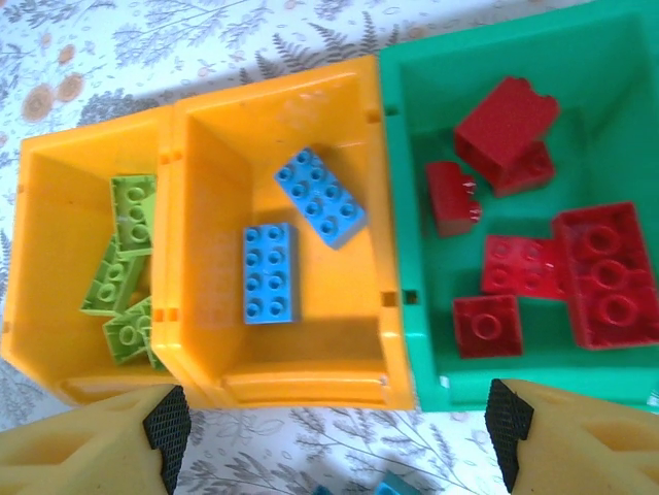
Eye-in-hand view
[request] Work out which of the green bin at pixel <628, 124> and the mid orange bin at pixel <216, 206> is closer to the camera.
[reply] The green bin is in front.
[request] What distance separates point <226, 424> from the camera?
[reply] It's roughly 10.8 inches from the lens.
[request] Okay, point <628, 287> versus point <209, 190>: which one's closer to the camera?
[reply] Point <628, 287> is nearer the lens.
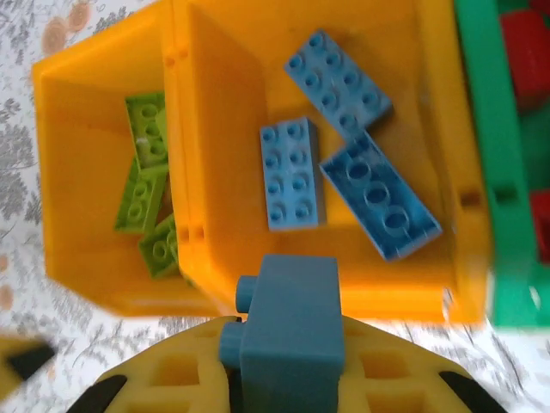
[request] Work out which of point <60, 382> and the orange bin at pixel <378, 296> is closer to the camera.
[reply] The orange bin at pixel <378, 296> is in front.
[request] What distance separates point <110, 258> from the camera?
[reply] It's roughly 9.6 inches from the lens.
[request] Okay, point <296, 12> versus point <98, 120>: which one's closer to the camera?
[reply] Point <296, 12> is nearer the lens.
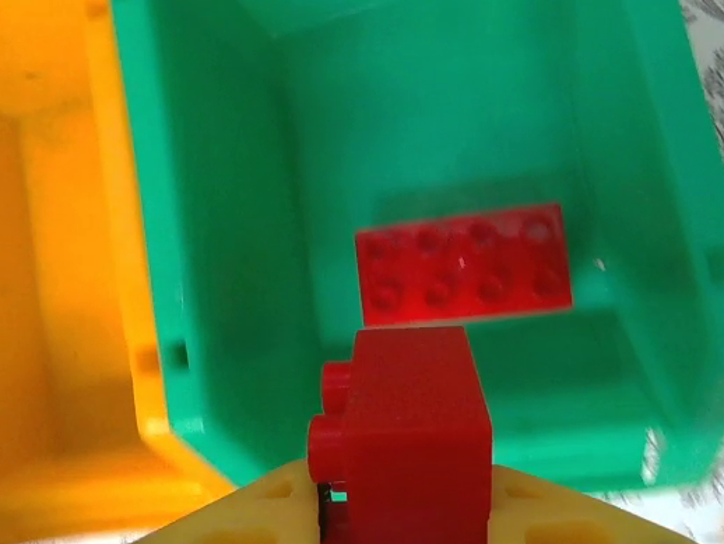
[request] Work out which of the green container at pixel <210, 230> and the flat red lego at pixel <461, 265> is closer to the camera.
[reply] The green container is in front.
[request] What distance separates point <34, 492> from the camera?
[reply] It's roughly 7.3 inches from the lens.
[request] Okay, point <203, 196> versus the small red lego at pixel <413, 488>: which one's closer to the camera?
[reply] The small red lego at pixel <413, 488> is nearer the lens.
